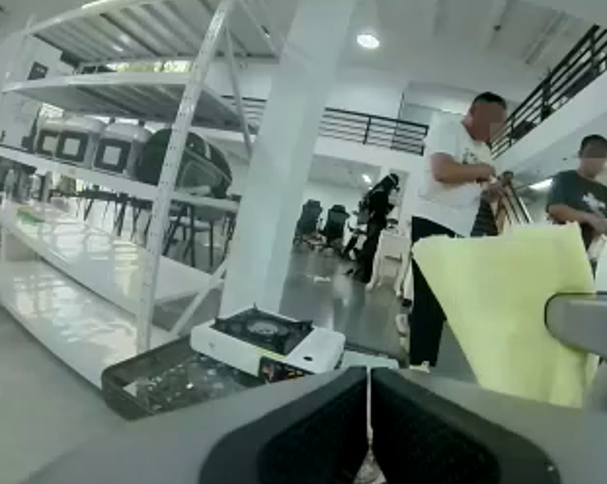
<question>Please report the distance between the lens and the point at (135, 38). Reply in plain English.</question>
<answer>Somewhere near 1.51 m.</answer>
<question>From this vantage point, how far off is the point at (379, 360)? Reply in plain English.</question>
<answer>The camera is 0.84 m from the point at (379, 360).</answer>
<question>Next: the point at (118, 100) or the point at (412, 127), which is closer to the camera? Reply in plain English.</question>
<answer>Should be the point at (118, 100).</answer>
<question>Nearer to camera: the point at (186, 278), or the point at (537, 244)? Reply in plain English.</question>
<answer>The point at (537, 244) is closer to the camera.</answer>
<question>Tell me the distance from the viewpoint to the point at (194, 161). Reply in plain English.</question>
<answer>It's about 1.19 m away.</answer>
<question>What's the as-the-crow-flies distance from the point at (412, 127) to the point at (186, 278)? Reply in plain English.</question>
<answer>Just about 5.77 m.</answer>
